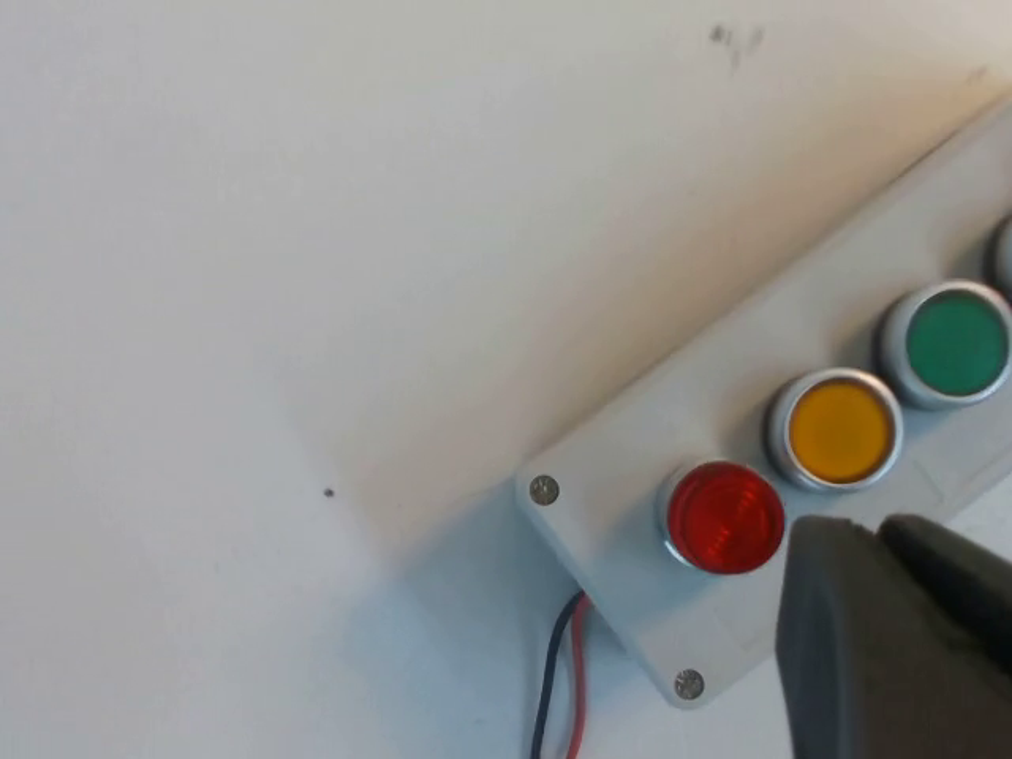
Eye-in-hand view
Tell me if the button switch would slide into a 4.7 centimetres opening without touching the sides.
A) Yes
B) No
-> A
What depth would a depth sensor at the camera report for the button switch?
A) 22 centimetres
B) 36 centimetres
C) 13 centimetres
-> A
